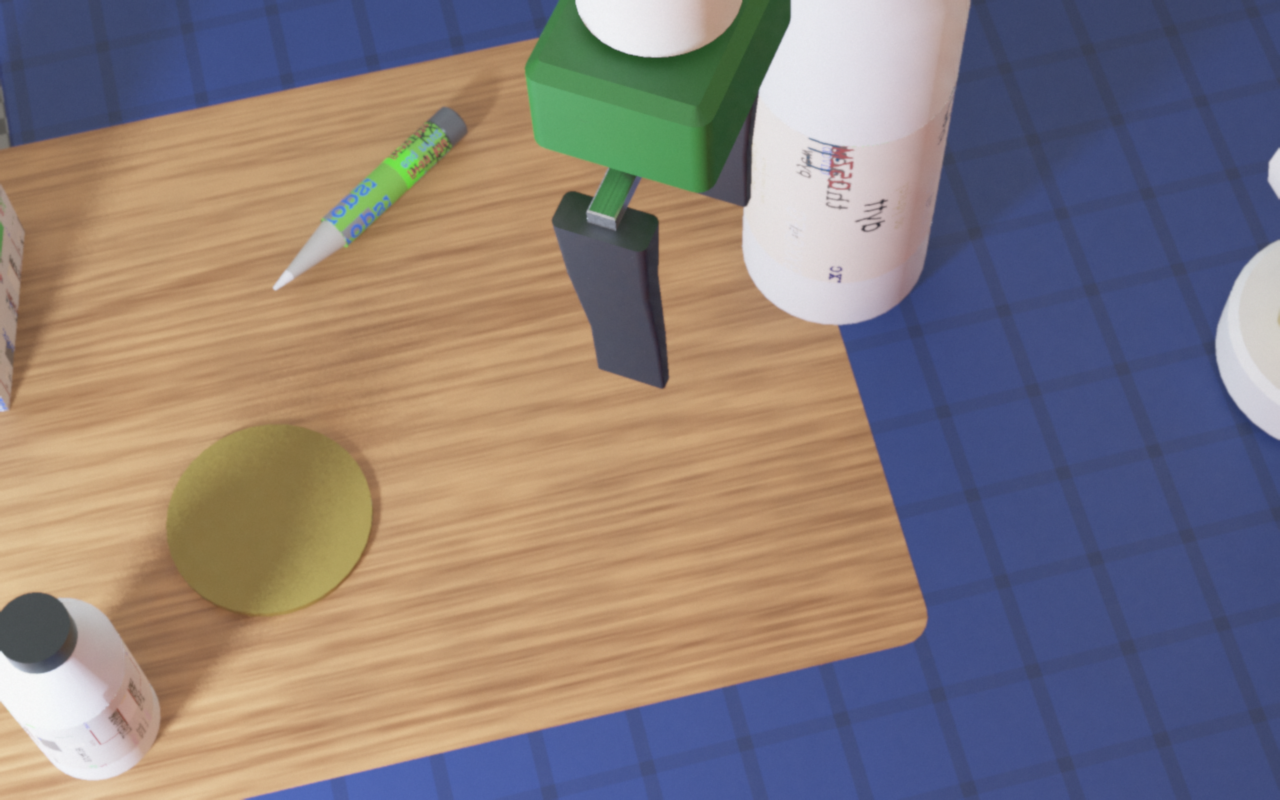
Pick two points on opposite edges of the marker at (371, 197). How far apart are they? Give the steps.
Actual size ≈ 12.5 cm
Edges: (274, 288), (459, 116)
Size in pixels = √((459 − 274)² + (288 − 116)²) = 253 px
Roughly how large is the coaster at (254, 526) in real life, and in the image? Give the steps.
Actual size ≈ 9.3 cm
Edges: (176, 566), (362, 473)
Size in pixels = √((362 − 176)² + (566 − 473)²) = 208 px
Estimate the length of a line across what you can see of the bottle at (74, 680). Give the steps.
Actual size ≈ 5.1 cm
Edges: (17, 719), (125, 647)
Size in pixels = √((125 − 17)² + (719 − 647)²) = 130 px
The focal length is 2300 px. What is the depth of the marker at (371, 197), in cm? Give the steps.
Distance = focal length × actual size ÷ size in pixels = 2300 × 12.5 ÷ 253 = 113.6 cm
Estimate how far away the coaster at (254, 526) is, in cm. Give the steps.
Distance = focal length × actual size ÷ size in pixels = 2300 × 9.3 ÷ 208 = 102.8 cm
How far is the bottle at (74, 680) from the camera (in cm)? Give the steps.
Distance = focal length × actual size ÷ size in pixels = 2300 × 5.1 ÷ 130 = 90.2 cm
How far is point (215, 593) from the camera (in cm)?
103.0
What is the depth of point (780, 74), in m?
0.928
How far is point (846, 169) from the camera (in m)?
0.966
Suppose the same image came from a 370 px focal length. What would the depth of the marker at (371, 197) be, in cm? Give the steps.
Distance = focal length × actual size ÷ size in pixels = 370 × 12.5 ÷ 253 = 18.3 cm
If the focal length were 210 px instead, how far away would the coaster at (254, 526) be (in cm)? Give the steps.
Distance = focal length × actual size ÷ size in pixels = 210 × 9.3 ÷ 208 = 9.4 cm
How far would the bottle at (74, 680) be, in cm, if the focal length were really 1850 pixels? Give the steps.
Distance = focal length × actual size ÷ size in pixels = 1850 × 5.1 ÷ 130 = 72.6 cm
